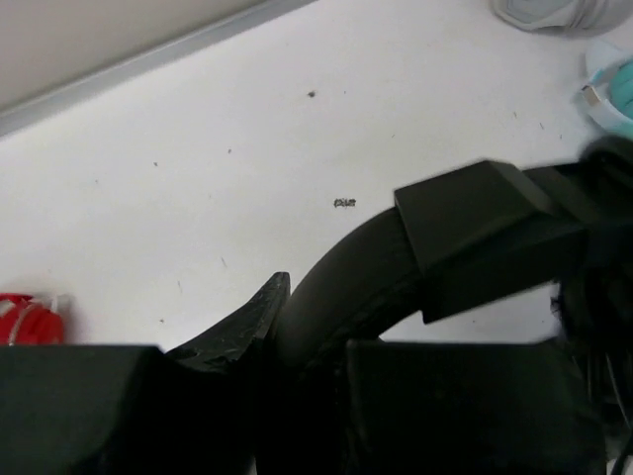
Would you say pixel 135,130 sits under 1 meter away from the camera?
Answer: Yes
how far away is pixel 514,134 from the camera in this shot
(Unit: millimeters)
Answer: Around 516 millimeters
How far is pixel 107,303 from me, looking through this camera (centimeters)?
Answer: Around 50.2 centimeters
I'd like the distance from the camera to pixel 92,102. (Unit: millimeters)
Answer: Around 573 millimeters
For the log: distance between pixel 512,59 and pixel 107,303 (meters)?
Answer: Around 0.644 meters
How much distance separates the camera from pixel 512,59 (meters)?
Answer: Around 0.541 meters
